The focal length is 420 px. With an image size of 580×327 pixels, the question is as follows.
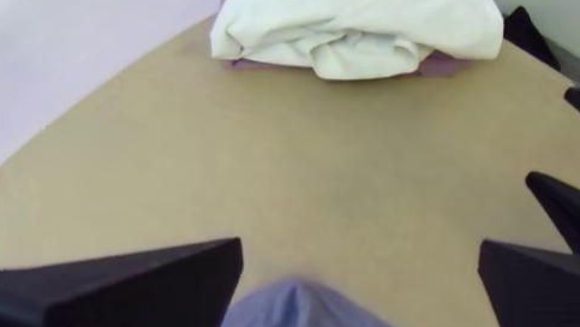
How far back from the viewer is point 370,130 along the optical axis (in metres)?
0.413

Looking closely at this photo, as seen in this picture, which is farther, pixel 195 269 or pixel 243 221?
pixel 243 221

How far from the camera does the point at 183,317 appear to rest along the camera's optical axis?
8.1cm

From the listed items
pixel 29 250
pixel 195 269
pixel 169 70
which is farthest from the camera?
pixel 169 70

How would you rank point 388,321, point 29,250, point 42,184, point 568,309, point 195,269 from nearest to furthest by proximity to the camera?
point 568,309 → point 195,269 → point 388,321 → point 29,250 → point 42,184

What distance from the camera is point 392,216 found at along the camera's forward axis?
0.358 metres

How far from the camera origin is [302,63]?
1.437ft

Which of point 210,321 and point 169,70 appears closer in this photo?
point 210,321

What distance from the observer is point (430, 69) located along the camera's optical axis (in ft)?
1.455

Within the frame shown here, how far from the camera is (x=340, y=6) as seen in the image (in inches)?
15.78

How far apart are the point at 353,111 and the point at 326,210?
0.120m

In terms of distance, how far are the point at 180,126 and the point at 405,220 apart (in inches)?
9.73

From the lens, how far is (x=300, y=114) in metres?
0.429

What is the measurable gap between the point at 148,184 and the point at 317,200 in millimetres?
167

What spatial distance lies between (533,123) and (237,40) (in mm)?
337

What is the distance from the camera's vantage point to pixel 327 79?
1.493 ft

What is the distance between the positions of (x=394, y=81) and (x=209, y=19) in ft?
0.859

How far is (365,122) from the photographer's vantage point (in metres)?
0.419

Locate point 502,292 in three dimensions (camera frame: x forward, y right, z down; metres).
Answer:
(0.089, 0.051, 0.033)

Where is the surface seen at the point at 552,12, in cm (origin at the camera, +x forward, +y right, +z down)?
(144.6, 112.1, -65.8)

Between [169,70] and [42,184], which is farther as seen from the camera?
[169,70]

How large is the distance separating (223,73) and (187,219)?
0.602 ft

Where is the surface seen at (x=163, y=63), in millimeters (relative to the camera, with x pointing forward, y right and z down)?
(488, -159, -121)
